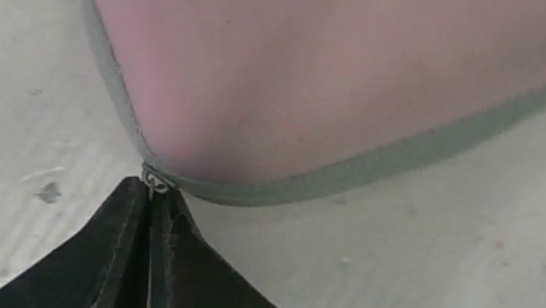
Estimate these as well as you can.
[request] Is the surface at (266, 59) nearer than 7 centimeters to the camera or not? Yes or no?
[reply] no
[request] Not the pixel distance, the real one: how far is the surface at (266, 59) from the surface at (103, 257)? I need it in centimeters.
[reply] ~5.0 centimeters
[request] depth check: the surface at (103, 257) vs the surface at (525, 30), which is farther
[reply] the surface at (525, 30)
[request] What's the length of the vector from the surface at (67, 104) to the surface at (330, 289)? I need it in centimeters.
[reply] ~7.7 centimeters
